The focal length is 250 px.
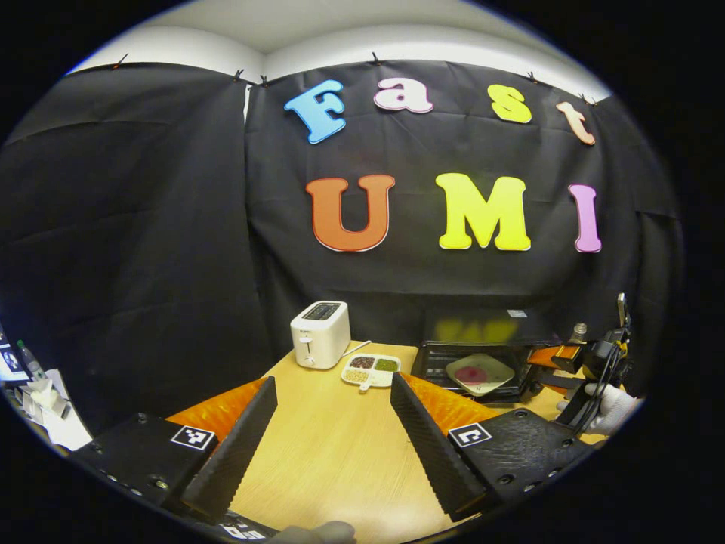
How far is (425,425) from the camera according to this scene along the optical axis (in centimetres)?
8.5

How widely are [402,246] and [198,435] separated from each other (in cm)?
75.6

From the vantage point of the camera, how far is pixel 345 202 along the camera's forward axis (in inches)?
30.94

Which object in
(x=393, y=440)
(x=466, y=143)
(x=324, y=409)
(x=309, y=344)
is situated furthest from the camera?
(x=466, y=143)

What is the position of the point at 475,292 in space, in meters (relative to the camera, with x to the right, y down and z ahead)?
(0.365, 0.073, 0.716)

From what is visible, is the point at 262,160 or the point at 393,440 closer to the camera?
the point at 393,440

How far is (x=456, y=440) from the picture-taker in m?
0.064

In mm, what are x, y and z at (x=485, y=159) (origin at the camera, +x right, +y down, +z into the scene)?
(436, -436, 675)

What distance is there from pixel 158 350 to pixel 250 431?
740mm

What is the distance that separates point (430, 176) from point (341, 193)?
0.308 metres

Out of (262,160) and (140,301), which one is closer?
(140,301)

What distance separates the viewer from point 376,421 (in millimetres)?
407

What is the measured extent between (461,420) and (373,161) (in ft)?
2.741

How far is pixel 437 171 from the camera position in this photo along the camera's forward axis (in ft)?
2.356

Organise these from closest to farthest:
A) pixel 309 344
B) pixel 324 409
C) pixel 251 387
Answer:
pixel 251 387 < pixel 324 409 < pixel 309 344

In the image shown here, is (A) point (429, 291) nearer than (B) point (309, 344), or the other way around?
(B) point (309, 344)

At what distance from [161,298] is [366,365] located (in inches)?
25.41

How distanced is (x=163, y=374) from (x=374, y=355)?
69.5 cm

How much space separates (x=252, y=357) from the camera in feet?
2.670

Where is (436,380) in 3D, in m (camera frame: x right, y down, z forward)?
(0.174, 0.273, 0.476)

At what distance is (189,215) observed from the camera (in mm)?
601

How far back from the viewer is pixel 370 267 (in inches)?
30.94

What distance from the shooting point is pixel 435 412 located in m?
0.095
